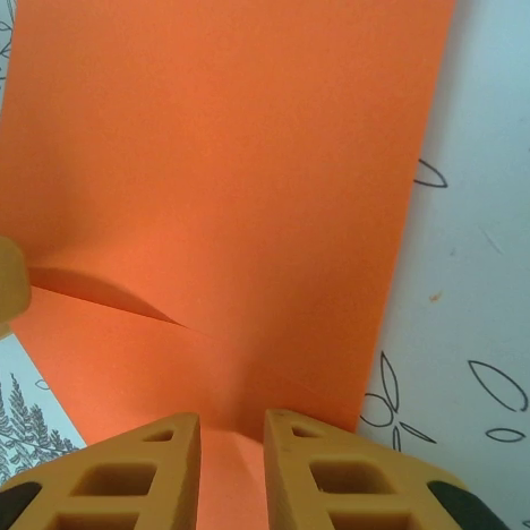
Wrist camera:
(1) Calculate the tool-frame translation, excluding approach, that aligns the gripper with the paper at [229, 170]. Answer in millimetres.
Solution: 1 to the left, 52 up
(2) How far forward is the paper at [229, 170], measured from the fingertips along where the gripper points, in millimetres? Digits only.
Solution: 15
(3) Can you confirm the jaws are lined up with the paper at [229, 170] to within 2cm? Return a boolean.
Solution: False
